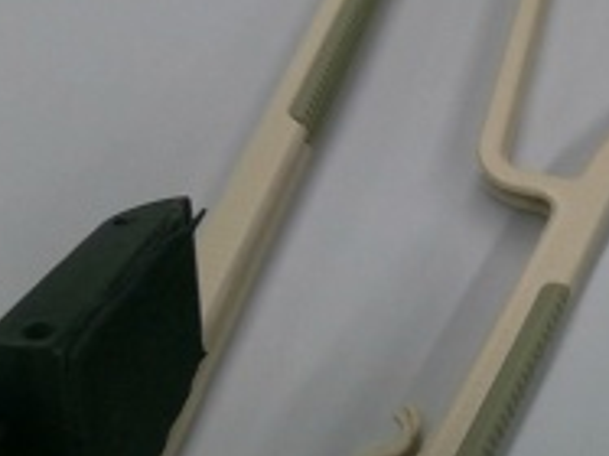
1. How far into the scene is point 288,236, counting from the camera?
18.2 cm.
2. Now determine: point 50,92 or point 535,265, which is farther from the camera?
Point 50,92.
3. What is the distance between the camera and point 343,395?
16.1 cm.
